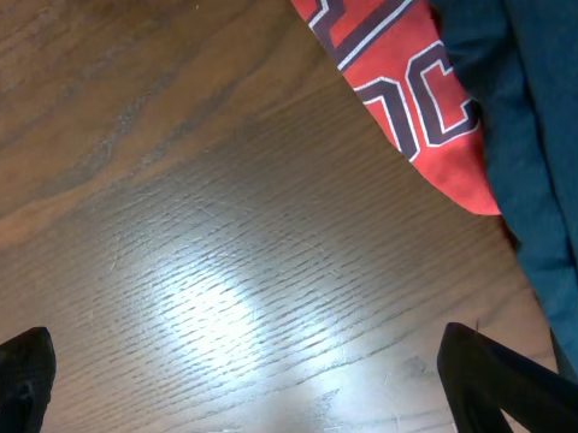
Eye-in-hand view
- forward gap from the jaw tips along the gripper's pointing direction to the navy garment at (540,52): 9.8 centimeters
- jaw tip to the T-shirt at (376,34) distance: 15.7 centimeters
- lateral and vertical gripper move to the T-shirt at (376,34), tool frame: 6.0 centimeters right; 7.3 centimeters up
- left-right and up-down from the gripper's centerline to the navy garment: 11.9 centimeters right; 6.6 centimeters up
